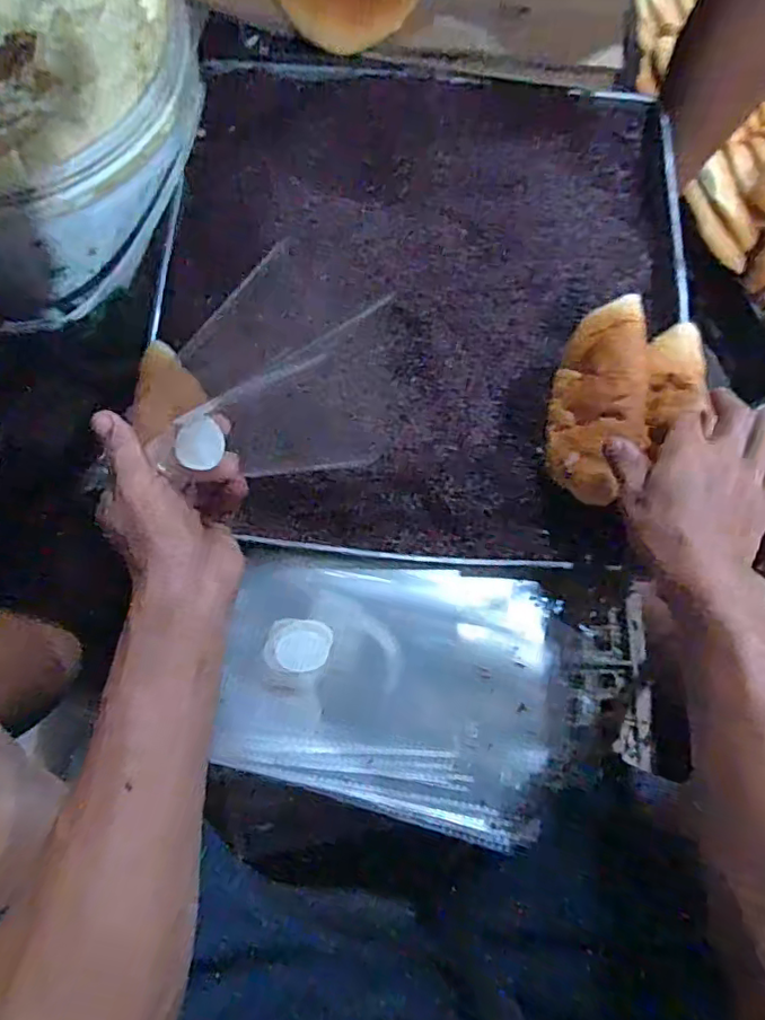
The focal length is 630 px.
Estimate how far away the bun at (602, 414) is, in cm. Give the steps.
Edge pixels: (602, 304), (601, 507)
True size ≈ 15.4 cm
Size in pixels = sqrt((602 - 601)^2 + (507 - 304)^2) = 203 px
Depth = focal length * true size / size in pixels = 630 * 15.4 / 203 = 47.8 cm
